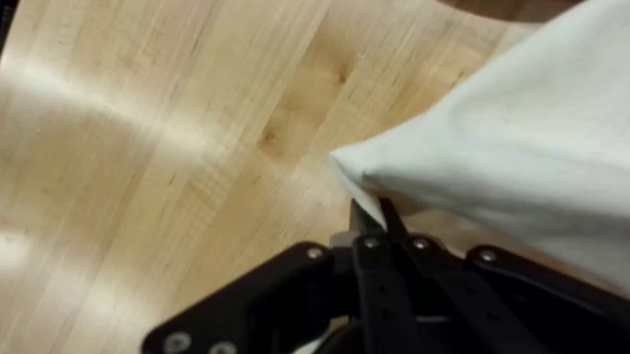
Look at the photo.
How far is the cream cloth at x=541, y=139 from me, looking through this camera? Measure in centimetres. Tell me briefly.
The cream cloth at x=541, y=139 lies at roughly 16.9 cm from the camera.
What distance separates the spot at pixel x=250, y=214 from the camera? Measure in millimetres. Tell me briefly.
The camera is separated from the spot at pixel x=250, y=214 by 227 mm.
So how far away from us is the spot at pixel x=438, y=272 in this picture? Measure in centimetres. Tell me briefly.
From where the picture was taken, the spot at pixel x=438, y=272 is about 10.5 cm away.
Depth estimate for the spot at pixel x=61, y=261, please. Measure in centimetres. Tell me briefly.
The spot at pixel x=61, y=261 is at a depth of 25.7 cm.
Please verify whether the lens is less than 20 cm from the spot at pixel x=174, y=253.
No.
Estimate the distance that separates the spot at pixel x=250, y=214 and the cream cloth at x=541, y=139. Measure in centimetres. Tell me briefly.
From the spot at pixel x=250, y=214 to the cream cloth at x=541, y=139 it is 14.9 cm.
